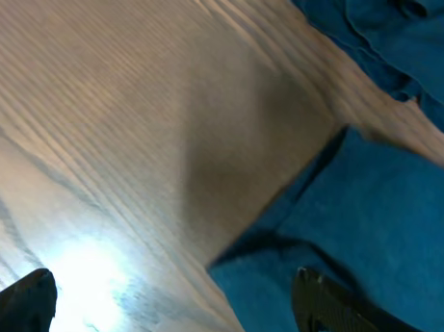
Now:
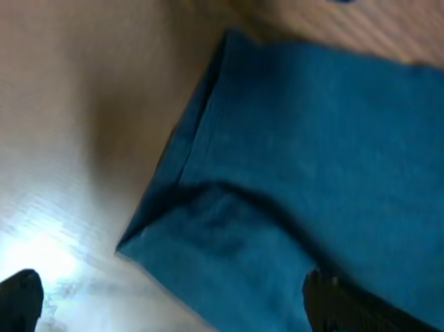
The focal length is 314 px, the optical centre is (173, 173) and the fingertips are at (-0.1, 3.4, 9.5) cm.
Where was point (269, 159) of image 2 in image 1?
[358, 239]
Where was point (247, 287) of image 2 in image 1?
out of view
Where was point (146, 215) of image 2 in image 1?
[241, 247]
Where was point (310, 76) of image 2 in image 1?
[413, 182]
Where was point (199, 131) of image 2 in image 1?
[304, 196]
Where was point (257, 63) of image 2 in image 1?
[367, 159]
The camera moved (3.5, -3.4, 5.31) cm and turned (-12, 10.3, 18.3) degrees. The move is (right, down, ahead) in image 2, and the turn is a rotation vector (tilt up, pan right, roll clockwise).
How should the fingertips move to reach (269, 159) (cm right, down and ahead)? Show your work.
Match in image 1: (358, 239)
Lens distortion: small
Corrected for the turn = (358, 239) rotated by (12, -10.3, -18.3) degrees = (289, 123)
Shift in y = 123 − 159 = -36 px
Pixels from centre = 123 − 173 = -50 px
Depth = (focal length × move down − pixels from centre × move ahead) ÷ shift = (314 × (-3.4) − (-50) × 5.31) ÷ (-36) = (-1067.6 − (-265.5)) ÷ (-36) = -802.1 ÷ (-36) = 22.3 cm
Right of the camera = (x − centre x) × depth ÷ focal length = (269 − 173) × 22.3 ÷ 314 = 6.8 cm
Down from the camera = (y − centre y) × depth ÷ focal length = (159 − 173) × 22.3 ÷ 314 = -1.0 cm
From the fingertips = (right, down, depth) − fingertips = (6.8, -1.0, 22.3) − (-0.1, 3.4, 9.5) = (6.9, -4.4, 12.8) cm
Between the fingers? no
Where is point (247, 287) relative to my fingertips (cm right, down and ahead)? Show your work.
Match in image 1: out of view, so can't triangulate
Estimated depth ≈ 23.0 cm
Right of the camera = (x − centre x) × depth ÷ focal length = (247 − 173) × 23.0 ÷ 314 = 5.4 cm
Down from the camera = (y − centre y) × depth ÷ focal length = (287 − 173) × 23.0 ÷ 314 = 8.4 cm
From the fingertips = (right, down, depth) − fingertips = (5.4, 8.4, 23.0) − (-0.1, 3.4, 9.5) = (5.5, 5.0, 13.5) cm
Between the fingers? no
